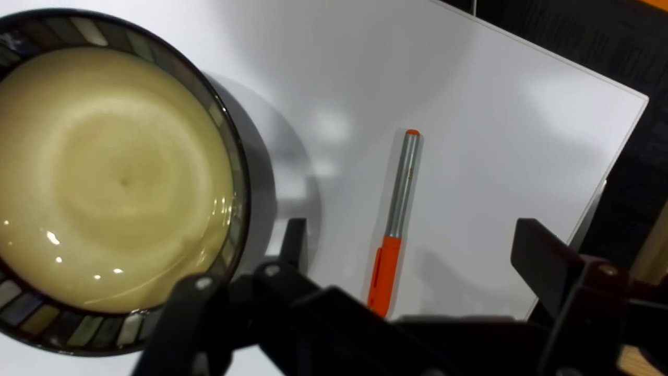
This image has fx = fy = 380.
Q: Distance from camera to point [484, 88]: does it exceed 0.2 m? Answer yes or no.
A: Yes
